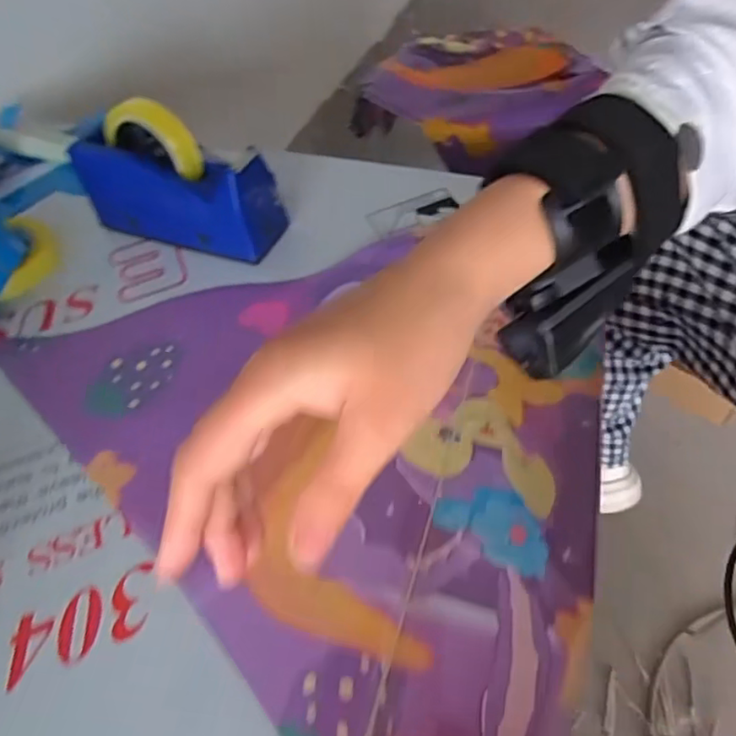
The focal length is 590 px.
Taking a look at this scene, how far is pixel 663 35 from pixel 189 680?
1.366ft

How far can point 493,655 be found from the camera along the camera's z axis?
0.28 meters

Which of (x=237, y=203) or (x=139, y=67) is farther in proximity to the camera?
(x=139, y=67)

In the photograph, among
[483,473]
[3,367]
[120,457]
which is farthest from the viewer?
[3,367]

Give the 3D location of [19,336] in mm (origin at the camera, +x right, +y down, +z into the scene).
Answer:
(-331, -30, 564)

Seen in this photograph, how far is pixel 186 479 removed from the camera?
21.0cm

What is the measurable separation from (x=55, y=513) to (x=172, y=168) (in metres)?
0.34

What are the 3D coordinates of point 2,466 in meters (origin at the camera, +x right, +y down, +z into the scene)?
(-0.287, 0.077, 0.466)

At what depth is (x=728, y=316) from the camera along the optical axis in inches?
17.51

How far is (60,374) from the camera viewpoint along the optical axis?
20.63 inches

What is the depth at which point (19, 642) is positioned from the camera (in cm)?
37.7

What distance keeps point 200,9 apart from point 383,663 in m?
1.91

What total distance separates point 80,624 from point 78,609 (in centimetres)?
1.0

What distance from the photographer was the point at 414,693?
25.2 cm

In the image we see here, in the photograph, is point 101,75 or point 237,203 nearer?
point 237,203

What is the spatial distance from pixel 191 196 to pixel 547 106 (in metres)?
0.51

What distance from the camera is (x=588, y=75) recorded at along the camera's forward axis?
0.85 metres

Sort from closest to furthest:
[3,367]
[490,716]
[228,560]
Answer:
1. [228,560]
2. [490,716]
3. [3,367]

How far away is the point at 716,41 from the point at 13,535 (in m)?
0.50

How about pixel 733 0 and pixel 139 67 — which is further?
pixel 139 67

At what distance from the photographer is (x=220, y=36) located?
171.2 cm

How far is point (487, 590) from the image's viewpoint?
29.5 cm

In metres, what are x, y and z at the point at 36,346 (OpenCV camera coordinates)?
(-0.309, -0.020, 0.553)
